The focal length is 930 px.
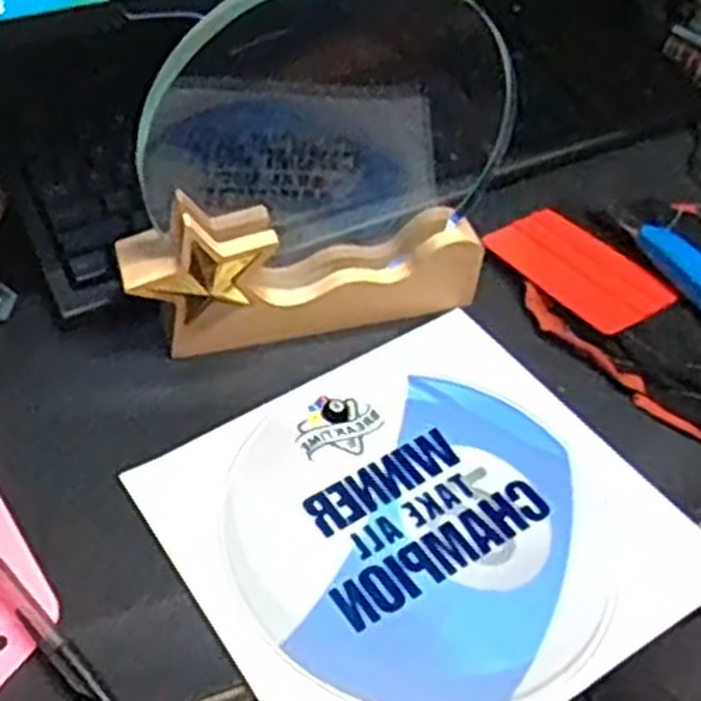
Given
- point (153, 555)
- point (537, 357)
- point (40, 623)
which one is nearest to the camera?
point (40, 623)

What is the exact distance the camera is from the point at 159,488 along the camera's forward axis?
433mm

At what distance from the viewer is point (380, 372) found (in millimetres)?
495

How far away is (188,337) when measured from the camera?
0.479 metres

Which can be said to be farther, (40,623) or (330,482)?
(330,482)

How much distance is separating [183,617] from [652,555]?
0.213 m

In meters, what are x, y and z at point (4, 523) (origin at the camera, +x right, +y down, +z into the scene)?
(-0.159, 0.079, 0.409)

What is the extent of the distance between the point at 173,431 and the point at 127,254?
0.093m

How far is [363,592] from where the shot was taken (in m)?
0.413

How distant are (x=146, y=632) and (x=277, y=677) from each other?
6.0 centimetres

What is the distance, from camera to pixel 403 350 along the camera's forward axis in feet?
1.661

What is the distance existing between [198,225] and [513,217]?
22.7 cm

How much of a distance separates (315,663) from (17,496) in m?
0.164

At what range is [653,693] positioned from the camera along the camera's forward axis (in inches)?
23.79

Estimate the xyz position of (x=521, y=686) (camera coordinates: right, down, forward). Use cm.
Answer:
(6.8, 13.8, 39.6)

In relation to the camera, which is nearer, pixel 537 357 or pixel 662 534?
pixel 662 534

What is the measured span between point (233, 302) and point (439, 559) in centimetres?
16.0

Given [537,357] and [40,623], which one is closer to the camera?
[40,623]

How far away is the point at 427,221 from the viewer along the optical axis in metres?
0.504

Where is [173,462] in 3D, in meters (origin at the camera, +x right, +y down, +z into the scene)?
(-0.088, 0.055, 0.445)

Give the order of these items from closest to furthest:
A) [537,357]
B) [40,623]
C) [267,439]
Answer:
[40,623] → [267,439] → [537,357]

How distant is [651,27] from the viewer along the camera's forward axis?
71.7cm

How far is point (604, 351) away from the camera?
1.666ft
